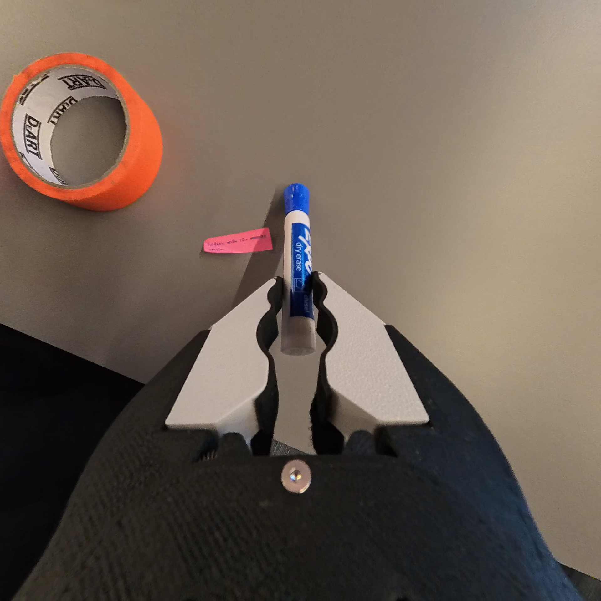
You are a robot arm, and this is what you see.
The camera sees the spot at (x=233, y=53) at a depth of 18.7cm.
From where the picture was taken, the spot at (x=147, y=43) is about 18.8cm away.
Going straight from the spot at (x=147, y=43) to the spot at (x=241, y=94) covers 7.9cm.
